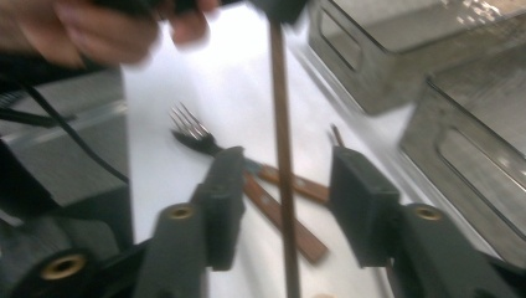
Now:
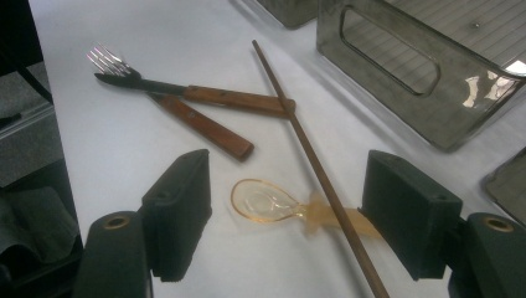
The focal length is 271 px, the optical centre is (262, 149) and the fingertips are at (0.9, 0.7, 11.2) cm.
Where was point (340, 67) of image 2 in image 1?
[424, 172]
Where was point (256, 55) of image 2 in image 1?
[333, 139]
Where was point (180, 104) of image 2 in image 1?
[254, 184]
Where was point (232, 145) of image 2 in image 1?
[306, 246]
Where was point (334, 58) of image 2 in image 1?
[418, 161]
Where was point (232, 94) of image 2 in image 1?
[307, 184]
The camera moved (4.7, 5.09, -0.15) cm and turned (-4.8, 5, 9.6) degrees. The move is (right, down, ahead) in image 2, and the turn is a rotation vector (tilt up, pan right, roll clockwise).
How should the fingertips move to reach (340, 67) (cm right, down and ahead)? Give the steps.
Match in image 1: (424, 172)
Lens distortion: small
With the camera's turn undone = (424, 172) rotated by (4.8, -5, -9.6) degrees = (393, 125)
Disparity in y = 125 - 67 = 58 px
Pixels from centre = 125 - 149 = -24 px
Depth = (focal length * move down - pixels from centre * move ahead) / disparity = (271 * 5.09 - (-24) * (-0.15)) / 58 = (1379.39 - 3.6) / 58 = 1375.79 / 58 = 23.7 cm
Right of the camera = (x - centre x) * depth / focal length = (340 - 262) * 23.7 / 271 = 6.8 cm
Down from the camera = (y - centre y) * depth / focal length = (67 - 149) * 23.7 / 271 = -7.2 cm
From the fingertips = (right, down, depth) - fingertips = (6.8, -7.2, 23.7) - (0.9, 0.7, 11.2) = (5.9, -7.9, 12.5) cm
Between the fingers? no
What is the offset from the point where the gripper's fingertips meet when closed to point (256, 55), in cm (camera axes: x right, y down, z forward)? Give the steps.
Match in image 1: (333, 139)
Lens distortion: small
With the camera's turn undone = (333, 139) rotated by (4.8, -5, -9.6) degrees = (304, 107)
Disparity in y = 107 - 55 = 52 px
Pixels from centre = 107 - 149 = -42 px
Depth = (focal length * move down - pixels from centre * move ahead) / disparity = (271 * 5.09 - (-42) * (-0.15)) / 52 = (1379.39 - 6.3) / 52 = 1373.09 / 52 = 26.4 cm
Right of the camera = (x - centre x) * depth / focal length = (256 - 262) * 26.4 / 271 = -0.6 cm
Down from the camera = (y - centre y) * depth / focal length = (55 - 149) * 26.4 / 271 = -9.2 cm
From the fingertips = (right, down, depth) - fingertips = (-0.6, -9.2, 26.4) - (0.9, 0.7, 11.2) = (-1.5, -9.9, 15.2) cm
Between the fingers? no
